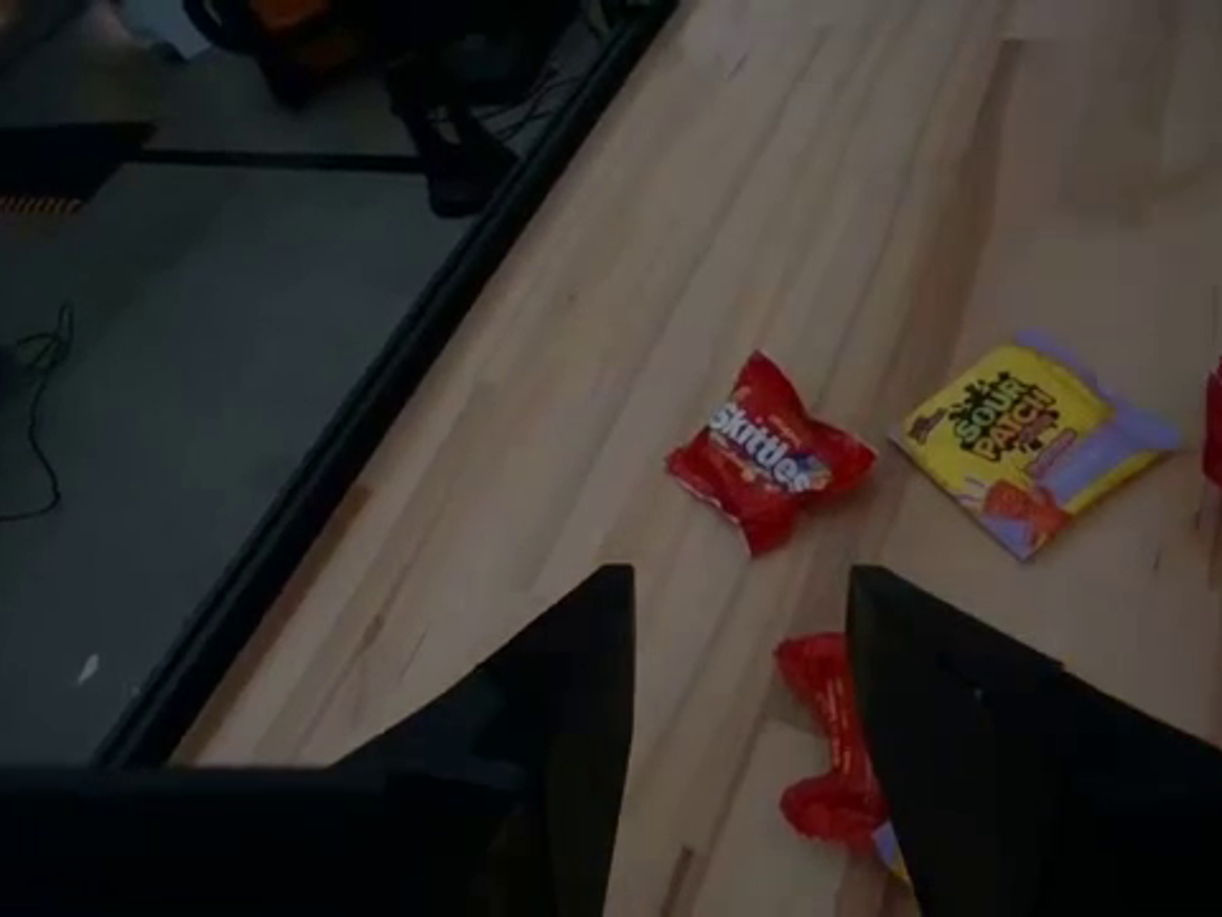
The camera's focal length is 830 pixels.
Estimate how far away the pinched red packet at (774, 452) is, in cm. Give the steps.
True size ≈ 5.5 cm
Edge pixels: (723, 511), (809, 413)
Size in pixels = √((809 - 723)² + (511 - 413)²) = 130 px
Depth = focal length × true size / size in pixels = 830 × 5.5 / 130 = 35.1 cm
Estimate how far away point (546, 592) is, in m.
0.36
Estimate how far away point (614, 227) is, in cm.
48.8
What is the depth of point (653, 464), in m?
0.38
